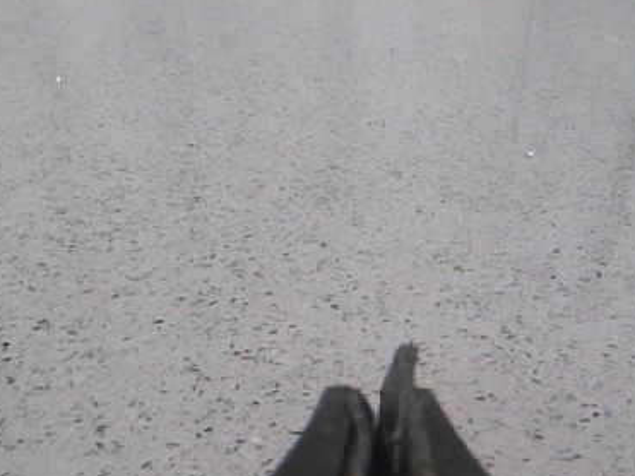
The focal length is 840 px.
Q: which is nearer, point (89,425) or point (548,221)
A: point (89,425)
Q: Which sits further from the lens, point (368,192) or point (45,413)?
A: point (368,192)
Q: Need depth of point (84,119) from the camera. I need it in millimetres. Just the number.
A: 418
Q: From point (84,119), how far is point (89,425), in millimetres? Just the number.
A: 231
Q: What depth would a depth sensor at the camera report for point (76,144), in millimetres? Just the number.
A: 389
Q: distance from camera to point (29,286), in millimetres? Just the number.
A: 281
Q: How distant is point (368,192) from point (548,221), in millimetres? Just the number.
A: 74
